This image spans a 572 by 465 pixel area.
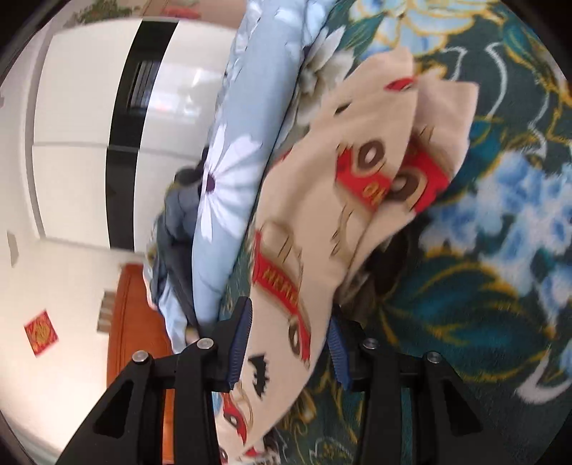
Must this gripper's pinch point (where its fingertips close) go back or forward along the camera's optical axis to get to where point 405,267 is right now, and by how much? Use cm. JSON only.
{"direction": "back", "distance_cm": 3.1}

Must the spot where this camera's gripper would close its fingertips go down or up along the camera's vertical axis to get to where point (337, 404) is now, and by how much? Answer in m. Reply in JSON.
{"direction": "down", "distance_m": 0.073}

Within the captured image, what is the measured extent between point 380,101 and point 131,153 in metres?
1.820

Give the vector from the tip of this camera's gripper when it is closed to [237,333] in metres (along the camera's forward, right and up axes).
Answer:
(-0.040, -0.022, -0.002)

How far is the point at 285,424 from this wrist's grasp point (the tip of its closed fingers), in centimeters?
15.3

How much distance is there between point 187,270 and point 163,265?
69mm

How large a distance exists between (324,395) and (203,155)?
0.710m

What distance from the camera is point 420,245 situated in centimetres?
9.2

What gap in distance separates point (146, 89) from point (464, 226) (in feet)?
5.818

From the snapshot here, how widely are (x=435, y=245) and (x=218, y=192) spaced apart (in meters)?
0.284

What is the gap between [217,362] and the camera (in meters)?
0.072

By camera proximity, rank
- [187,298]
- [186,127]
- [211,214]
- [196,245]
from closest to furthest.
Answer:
[211,214]
[196,245]
[187,298]
[186,127]

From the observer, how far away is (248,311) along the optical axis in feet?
0.359

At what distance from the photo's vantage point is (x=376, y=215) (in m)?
0.093

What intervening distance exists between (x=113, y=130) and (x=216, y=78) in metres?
0.862

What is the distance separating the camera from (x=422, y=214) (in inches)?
3.64

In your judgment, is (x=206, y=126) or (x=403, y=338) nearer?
(x=403, y=338)

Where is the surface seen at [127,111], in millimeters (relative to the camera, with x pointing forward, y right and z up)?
(1052, -1136, 974)

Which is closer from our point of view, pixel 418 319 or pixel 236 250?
pixel 418 319

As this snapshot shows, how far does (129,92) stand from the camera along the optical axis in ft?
3.167

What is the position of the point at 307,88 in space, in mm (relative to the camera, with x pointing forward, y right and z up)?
(215, 28, 190)

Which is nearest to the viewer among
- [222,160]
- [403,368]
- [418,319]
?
[403,368]

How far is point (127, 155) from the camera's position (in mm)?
1266

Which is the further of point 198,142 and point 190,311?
point 198,142

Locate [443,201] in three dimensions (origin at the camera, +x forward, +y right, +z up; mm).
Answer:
(82, 75, 21)

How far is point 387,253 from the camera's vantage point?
0.363 feet

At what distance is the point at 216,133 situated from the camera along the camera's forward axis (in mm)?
305
